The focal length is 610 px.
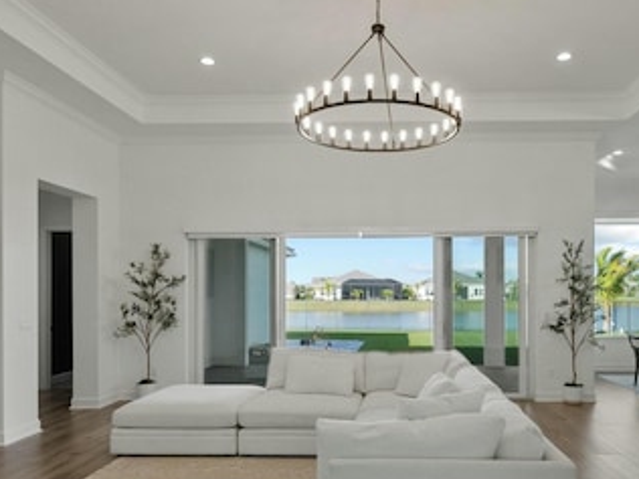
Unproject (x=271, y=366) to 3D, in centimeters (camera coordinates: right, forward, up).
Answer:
(-45, 585, -125)

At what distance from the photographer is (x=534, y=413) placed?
6480mm

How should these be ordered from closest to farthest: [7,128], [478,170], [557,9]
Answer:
[557,9]
[7,128]
[478,170]

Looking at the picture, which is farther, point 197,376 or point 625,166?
point 625,166

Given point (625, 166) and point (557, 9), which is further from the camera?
point (625, 166)

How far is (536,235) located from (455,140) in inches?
61.0

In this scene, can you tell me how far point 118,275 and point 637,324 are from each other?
27.6ft

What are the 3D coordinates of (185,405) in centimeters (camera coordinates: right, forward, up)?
(-110, 505, -139)

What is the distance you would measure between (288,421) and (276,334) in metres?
3.06

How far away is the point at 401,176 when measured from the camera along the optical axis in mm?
7660

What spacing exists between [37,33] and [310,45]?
2.24 m

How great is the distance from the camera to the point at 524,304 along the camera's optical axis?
7478mm

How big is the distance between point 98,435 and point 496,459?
448cm

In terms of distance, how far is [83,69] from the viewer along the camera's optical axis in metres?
6.14

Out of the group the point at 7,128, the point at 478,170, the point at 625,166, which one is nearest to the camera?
the point at 7,128

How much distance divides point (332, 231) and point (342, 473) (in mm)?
5387

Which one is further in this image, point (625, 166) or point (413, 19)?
point (625, 166)

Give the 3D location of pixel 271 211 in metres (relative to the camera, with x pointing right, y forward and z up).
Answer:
(-0.57, 7.82, 0.32)

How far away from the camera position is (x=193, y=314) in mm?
7882

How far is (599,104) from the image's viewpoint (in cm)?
675

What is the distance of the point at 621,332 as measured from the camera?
10.1m

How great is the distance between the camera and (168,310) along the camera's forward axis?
7714 millimetres

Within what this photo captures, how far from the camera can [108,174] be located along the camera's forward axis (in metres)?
7.79
